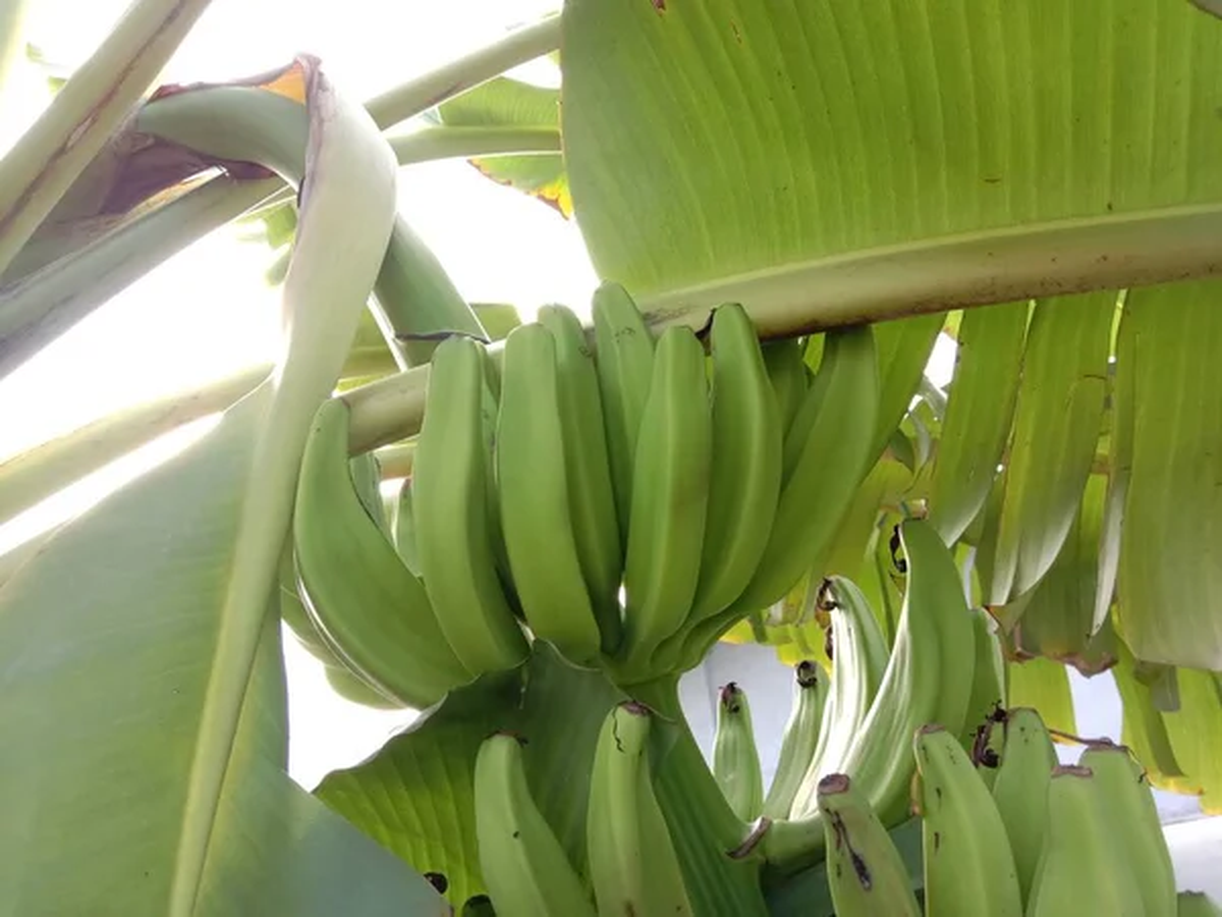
The true length of the cluster of bananas @ column 583, row 500, not its pixel size, is 29.9 cm.
The depth of the green banana @ column 587, row 469 is 78.3 cm.
The picture puts the cluster of bananas @ column 583, row 500 at a depth of 77.5 cm.
